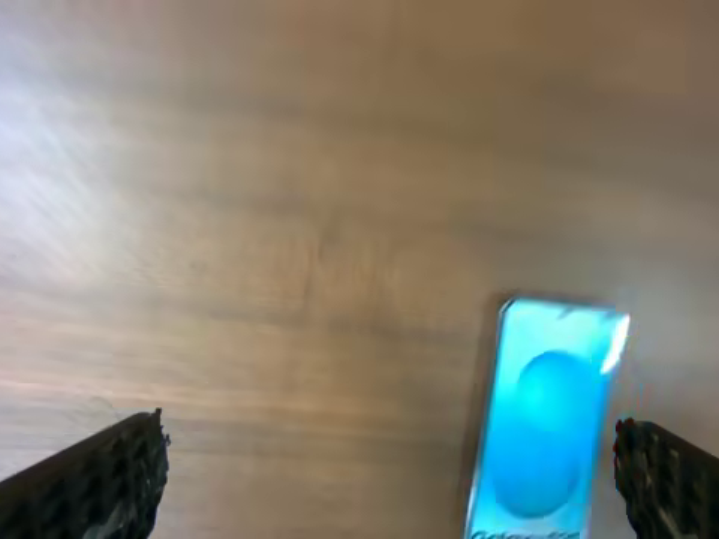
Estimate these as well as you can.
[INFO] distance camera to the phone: 10.1 inches.
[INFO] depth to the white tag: No white tag in this image.
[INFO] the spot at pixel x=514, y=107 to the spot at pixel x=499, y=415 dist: 6.5 inches.
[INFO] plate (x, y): Plate not visible.
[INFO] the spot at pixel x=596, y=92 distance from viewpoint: 10.0 inches.
